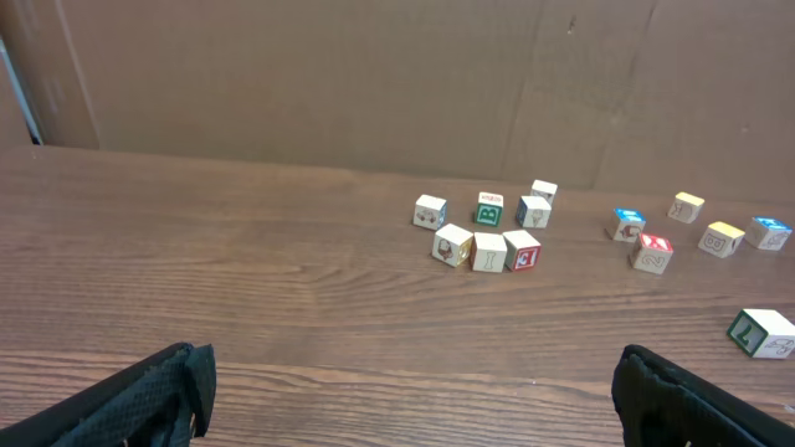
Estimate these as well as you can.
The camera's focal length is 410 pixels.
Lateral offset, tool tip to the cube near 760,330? 0.303 metres to the right
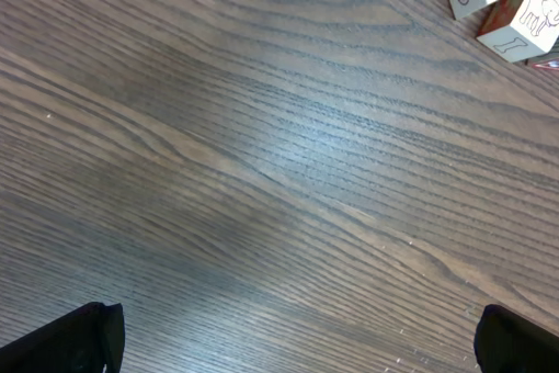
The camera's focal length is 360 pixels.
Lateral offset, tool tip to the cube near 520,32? 0.133 metres to the right
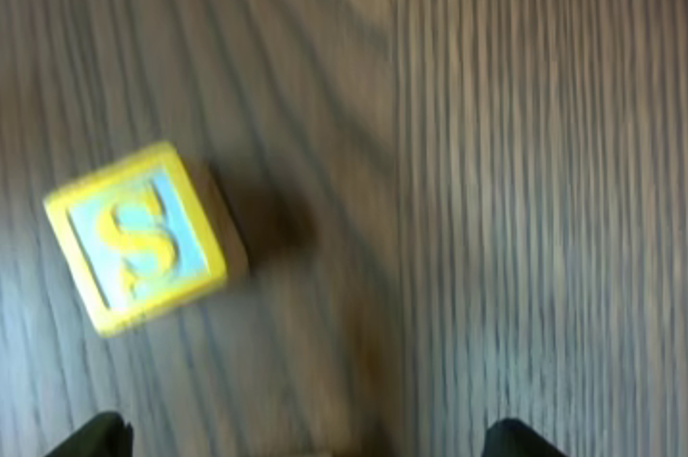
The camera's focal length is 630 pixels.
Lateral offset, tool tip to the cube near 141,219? 0.037 metres to the left
